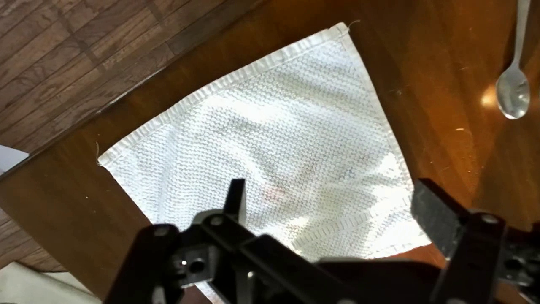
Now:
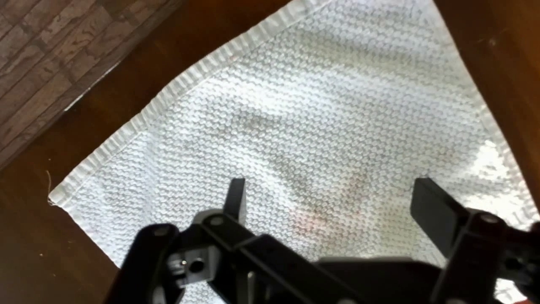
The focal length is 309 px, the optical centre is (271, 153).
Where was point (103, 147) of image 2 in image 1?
[138, 130]
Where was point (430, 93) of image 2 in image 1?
[356, 121]
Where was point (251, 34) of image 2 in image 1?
[245, 70]
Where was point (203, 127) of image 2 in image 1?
[208, 125]
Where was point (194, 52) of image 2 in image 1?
[207, 77]
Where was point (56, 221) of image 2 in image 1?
[100, 176]
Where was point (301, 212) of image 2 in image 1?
[268, 185]
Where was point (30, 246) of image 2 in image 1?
[79, 191]
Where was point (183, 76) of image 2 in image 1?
[198, 92]
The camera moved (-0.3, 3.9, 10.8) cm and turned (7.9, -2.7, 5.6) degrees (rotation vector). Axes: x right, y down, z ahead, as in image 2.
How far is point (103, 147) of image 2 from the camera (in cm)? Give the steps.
Same point in image 1: (138, 130)
Lens distortion: small
Without the rotation = (138, 130) rotated by (-7.9, 2.7, -5.6) degrees = (155, 185)
Disparity in x = 155 - 103 = 52 px
Pixels from centre = 155 - 271 = -116 px
Depth = (focal length * move right - pixels from centre * move ahead) / disparity = (309 * (-0.3) - (-116) * 10.8) / 52 = (-92.7 - (-1252.8)) / 52 = 1160.1 / 52 = 22.3 cm
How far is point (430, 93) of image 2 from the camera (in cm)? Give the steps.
Same point in image 1: (356, 121)
Lens distortion: small
Without the rotation = (356, 121) rotated by (-7.9, 2.7, -5.6) degrees = (370, 155)
Disparity in y = 155 - 93 = 62 px
Pixels from centre = 155 - 153 = 2 px
Depth = (focal length * move down - pixels from centre * move ahead) / disparity = (309 * 3.9 - 2 * 10.8) / 62 = (1205.1 - 21.6) / 62 = 1183.5 / 62 = 19.1 cm
